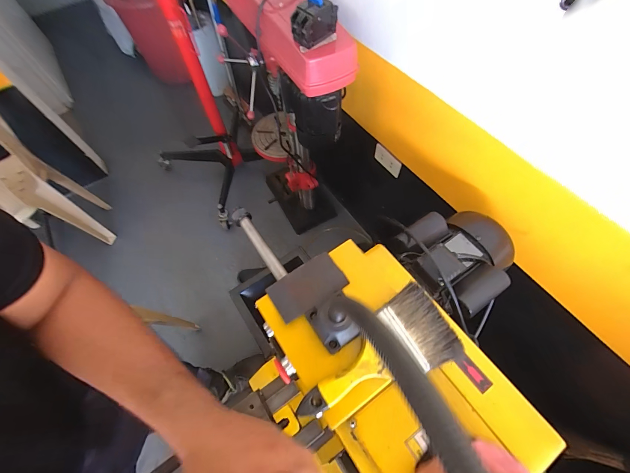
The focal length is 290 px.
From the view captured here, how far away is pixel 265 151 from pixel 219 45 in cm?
83.9

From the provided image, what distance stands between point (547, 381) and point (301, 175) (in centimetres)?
107.0

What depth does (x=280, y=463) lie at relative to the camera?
27.4cm

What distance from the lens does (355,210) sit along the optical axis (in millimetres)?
1503

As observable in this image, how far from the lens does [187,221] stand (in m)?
1.701

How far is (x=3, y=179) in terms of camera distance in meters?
1.156

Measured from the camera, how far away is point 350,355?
0.389m

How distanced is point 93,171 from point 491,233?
198.8cm

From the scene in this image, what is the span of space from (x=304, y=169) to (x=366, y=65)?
1.394 ft

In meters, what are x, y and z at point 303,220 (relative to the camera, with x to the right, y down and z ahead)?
(-0.062, -0.082, 1.496)

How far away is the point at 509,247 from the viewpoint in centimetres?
67.9

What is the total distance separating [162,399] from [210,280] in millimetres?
1218

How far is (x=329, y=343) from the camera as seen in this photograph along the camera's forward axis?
39.2 centimetres

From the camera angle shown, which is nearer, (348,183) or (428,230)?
(428,230)

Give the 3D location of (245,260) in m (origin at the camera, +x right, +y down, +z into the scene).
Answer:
(-0.346, 0.118, 1.421)

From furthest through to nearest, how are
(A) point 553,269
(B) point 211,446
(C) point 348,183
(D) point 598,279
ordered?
(C) point 348,183, (A) point 553,269, (D) point 598,279, (B) point 211,446

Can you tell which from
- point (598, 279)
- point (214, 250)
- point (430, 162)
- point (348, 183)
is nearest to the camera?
point (598, 279)

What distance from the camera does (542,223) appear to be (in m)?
0.650

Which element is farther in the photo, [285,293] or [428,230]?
[428,230]

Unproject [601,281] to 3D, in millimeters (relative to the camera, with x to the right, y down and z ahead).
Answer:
(587, 92, 583)

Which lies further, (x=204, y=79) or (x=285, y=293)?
(x=204, y=79)

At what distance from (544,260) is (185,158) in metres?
1.699

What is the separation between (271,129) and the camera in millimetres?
1268
